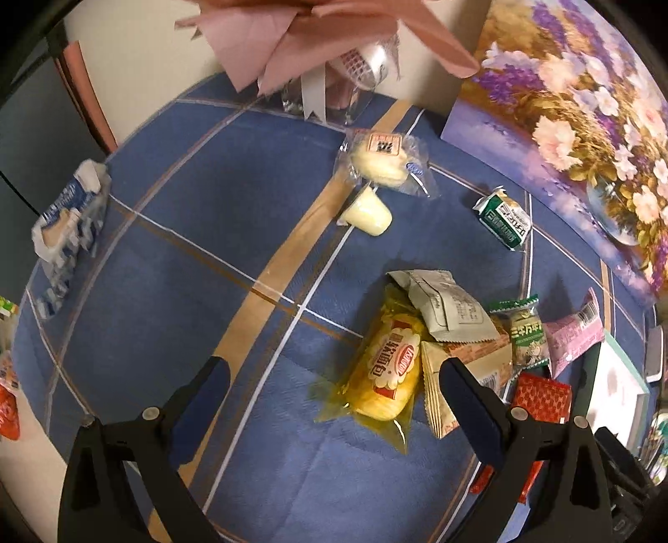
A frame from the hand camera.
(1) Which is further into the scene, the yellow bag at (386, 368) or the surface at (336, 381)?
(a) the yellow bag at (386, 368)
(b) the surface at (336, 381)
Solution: b
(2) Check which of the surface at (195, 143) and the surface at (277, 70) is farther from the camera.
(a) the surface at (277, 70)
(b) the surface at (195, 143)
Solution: b
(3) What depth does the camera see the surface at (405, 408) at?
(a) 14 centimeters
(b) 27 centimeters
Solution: a
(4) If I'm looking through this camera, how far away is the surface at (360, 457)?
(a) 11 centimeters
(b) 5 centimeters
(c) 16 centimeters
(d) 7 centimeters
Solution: c
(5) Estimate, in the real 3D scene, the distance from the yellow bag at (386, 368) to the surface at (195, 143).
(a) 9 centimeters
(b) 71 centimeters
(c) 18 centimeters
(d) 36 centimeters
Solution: d
